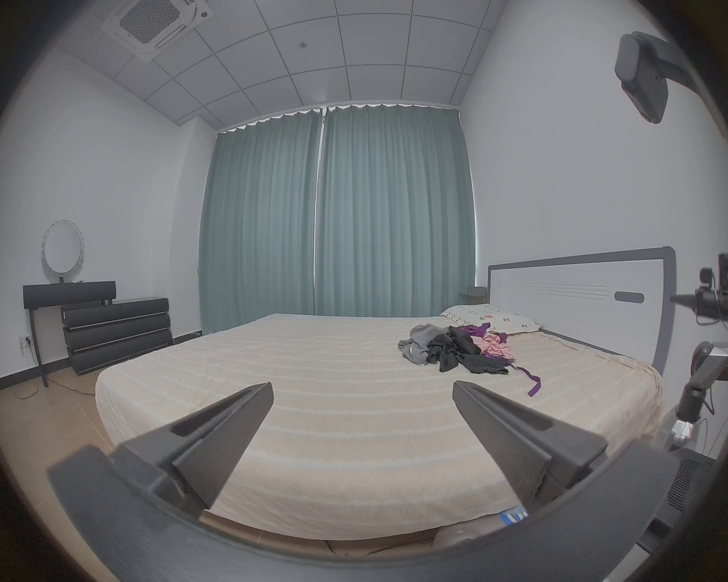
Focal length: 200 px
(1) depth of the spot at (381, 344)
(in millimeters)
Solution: 937 mm
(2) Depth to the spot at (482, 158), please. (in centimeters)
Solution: 153.1 cm
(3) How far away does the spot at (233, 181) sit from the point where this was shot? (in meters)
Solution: 2.001 m
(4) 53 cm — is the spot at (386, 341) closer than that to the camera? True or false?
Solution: false
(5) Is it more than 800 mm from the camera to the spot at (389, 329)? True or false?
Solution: true
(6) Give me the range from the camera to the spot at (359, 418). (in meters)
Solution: 0.402 m
